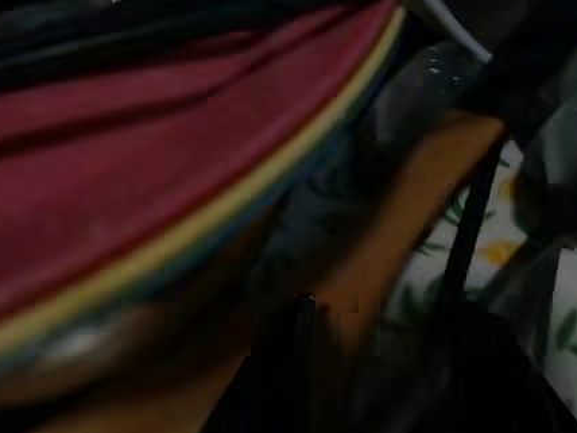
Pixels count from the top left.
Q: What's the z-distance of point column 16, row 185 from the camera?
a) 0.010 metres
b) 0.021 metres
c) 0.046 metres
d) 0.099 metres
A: d
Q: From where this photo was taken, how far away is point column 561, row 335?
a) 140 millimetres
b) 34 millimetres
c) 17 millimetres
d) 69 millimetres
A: a
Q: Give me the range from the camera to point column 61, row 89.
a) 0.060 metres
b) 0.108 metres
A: b
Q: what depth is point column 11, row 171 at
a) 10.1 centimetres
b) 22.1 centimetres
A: a
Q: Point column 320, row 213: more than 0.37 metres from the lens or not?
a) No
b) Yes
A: a
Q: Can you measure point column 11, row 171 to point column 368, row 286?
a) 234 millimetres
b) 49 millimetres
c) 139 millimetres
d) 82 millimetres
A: d
